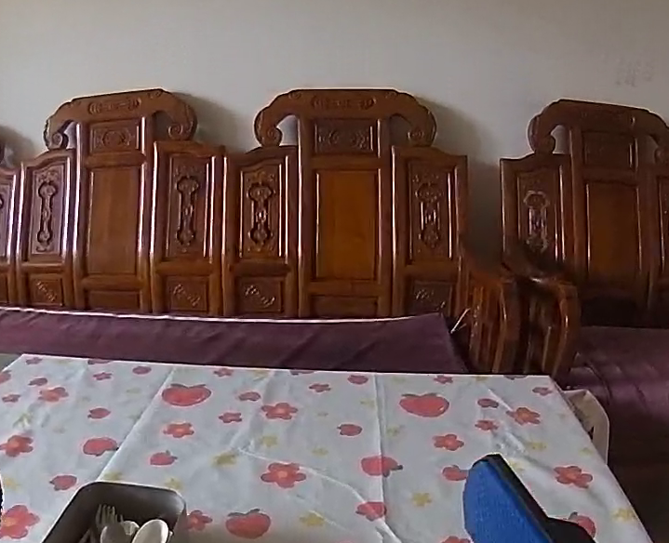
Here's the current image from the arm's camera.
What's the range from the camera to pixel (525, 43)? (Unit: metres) 1.57 m
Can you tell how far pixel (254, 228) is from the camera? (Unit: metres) 1.64 m
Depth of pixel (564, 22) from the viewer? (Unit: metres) 1.55 m
